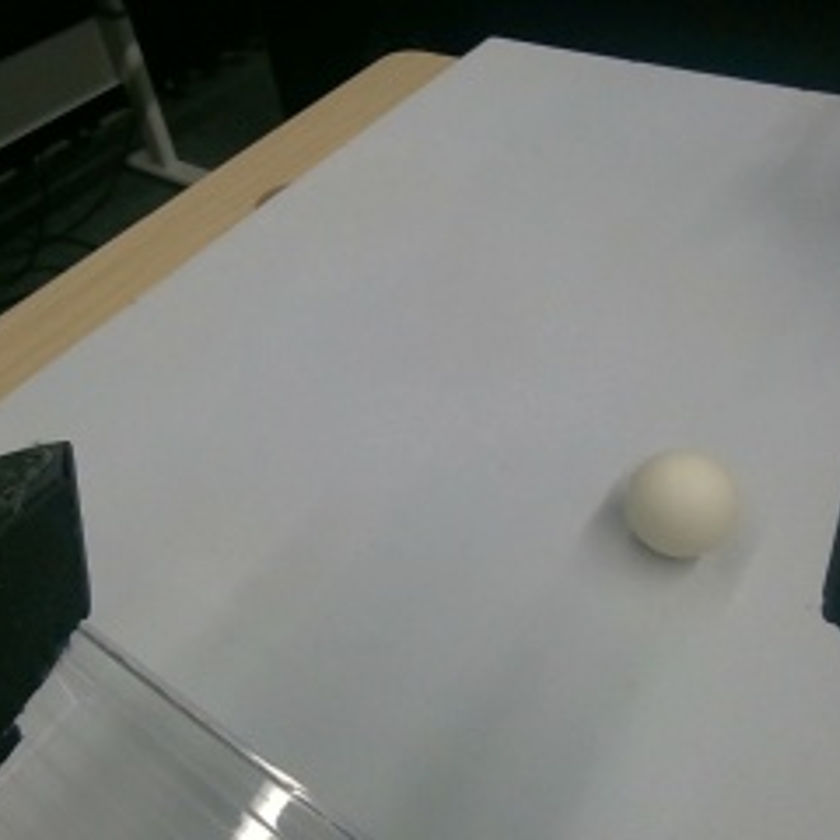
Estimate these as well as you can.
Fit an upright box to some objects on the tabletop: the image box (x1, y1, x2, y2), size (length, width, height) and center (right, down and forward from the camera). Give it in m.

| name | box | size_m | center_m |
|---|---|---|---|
| white ball | [623, 448, 738, 560] | [0.035, 0.034, 0.040] | [0.096, 0.037, 0.287] |

